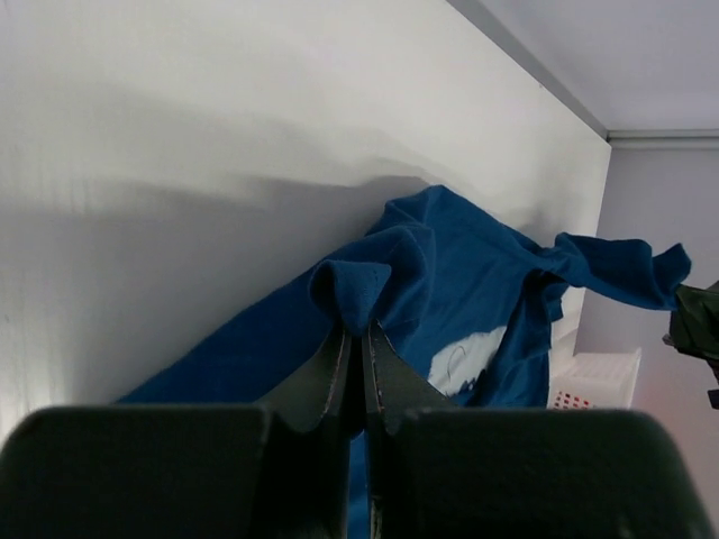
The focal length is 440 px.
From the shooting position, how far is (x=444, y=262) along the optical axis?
352 mm

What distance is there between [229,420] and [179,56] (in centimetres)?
17.0

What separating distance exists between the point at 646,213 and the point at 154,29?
2.888 feet

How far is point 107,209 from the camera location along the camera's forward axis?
6.06 inches

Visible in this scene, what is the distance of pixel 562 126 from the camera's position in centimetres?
52.0

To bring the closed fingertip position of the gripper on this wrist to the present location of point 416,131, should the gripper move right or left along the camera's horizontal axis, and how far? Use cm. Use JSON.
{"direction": "right", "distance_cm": 3.7}

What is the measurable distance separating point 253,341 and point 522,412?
0.594ft

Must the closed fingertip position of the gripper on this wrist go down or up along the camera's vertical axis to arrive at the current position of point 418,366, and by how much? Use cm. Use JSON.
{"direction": "down", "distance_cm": 5.4}

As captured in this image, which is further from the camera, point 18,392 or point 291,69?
point 291,69

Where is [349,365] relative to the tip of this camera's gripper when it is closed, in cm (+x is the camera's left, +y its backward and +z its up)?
(0.1, 4.9, -0.3)

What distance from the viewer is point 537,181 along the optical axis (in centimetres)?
48.2

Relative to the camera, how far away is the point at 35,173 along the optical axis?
136mm

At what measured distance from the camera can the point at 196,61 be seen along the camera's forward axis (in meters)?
0.168

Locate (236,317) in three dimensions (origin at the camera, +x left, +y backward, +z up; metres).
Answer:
(0.057, -0.200, -0.018)

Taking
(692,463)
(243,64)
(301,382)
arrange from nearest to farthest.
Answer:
(301,382)
(243,64)
(692,463)

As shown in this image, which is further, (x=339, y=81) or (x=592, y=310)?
(x=592, y=310)

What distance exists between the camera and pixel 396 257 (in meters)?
0.187

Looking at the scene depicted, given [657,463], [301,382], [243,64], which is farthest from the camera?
[243,64]

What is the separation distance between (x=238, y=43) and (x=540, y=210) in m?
0.420

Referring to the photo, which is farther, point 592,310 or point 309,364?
point 592,310

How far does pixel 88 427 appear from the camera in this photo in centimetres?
3.3

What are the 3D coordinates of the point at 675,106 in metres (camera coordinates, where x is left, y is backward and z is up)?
(-0.434, -0.603, 0.236)

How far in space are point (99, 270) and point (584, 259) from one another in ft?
1.480

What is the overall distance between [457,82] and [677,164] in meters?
0.667

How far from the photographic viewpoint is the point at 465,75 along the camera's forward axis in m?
0.322

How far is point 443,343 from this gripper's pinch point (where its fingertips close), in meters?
0.244

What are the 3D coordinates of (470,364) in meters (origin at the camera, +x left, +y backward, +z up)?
(-0.106, -0.432, -0.086)
